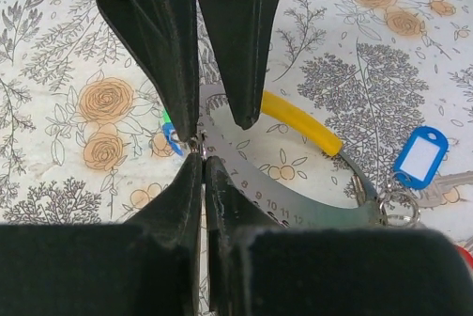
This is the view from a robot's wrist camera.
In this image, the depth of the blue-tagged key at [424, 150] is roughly 226 mm.
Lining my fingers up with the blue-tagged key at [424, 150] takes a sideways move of 136 mm right.
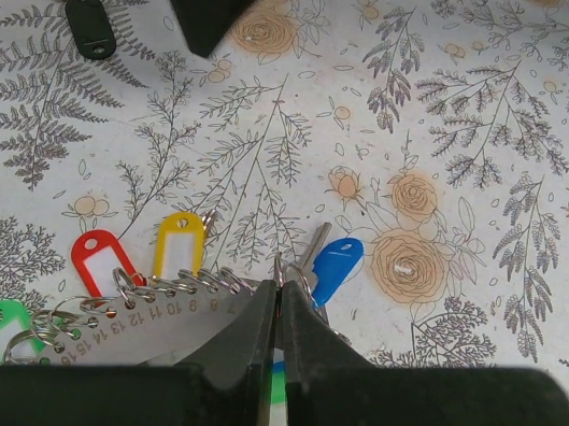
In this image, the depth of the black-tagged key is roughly 246 mm.
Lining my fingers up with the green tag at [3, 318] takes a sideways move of 118 mm left.
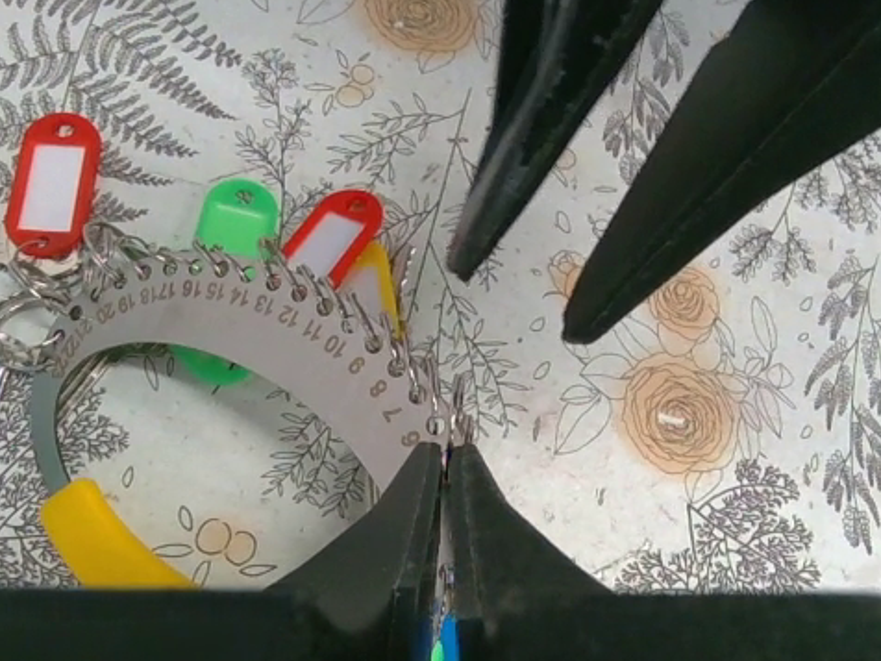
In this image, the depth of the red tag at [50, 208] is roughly 208 mm.
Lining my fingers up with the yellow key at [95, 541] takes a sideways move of 84 mm left.
